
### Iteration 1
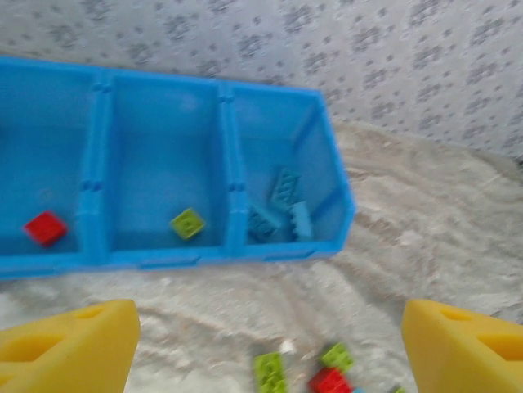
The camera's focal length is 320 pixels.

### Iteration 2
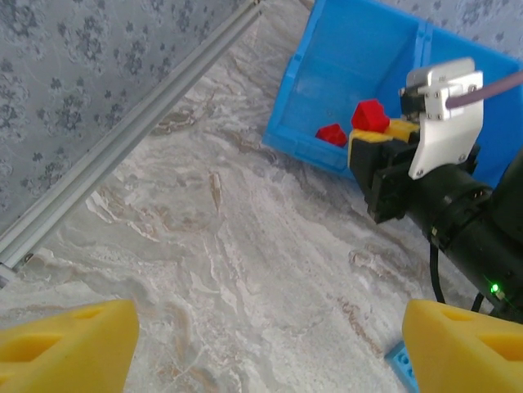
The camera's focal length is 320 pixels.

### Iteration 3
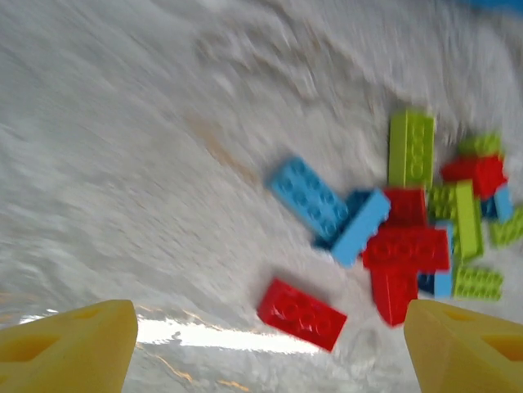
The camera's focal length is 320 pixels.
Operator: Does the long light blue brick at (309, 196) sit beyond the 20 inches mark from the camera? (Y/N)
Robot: N
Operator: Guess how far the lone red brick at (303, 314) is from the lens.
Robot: That's 9.5 inches.
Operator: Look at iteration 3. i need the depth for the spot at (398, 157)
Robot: About 10.9 inches.
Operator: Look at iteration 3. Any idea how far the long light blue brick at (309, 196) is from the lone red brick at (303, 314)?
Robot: That's roughly 3.5 inches.
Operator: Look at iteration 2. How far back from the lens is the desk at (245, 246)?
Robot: It's roughly 14.6 inches from the lens.
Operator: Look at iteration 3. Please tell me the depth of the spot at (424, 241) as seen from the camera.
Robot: It's about 9.6 inches away.
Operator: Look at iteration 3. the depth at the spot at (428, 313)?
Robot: Somewhere near 3.2 inches.
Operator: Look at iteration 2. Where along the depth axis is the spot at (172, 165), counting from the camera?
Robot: Somewhere near 15.7 inches.
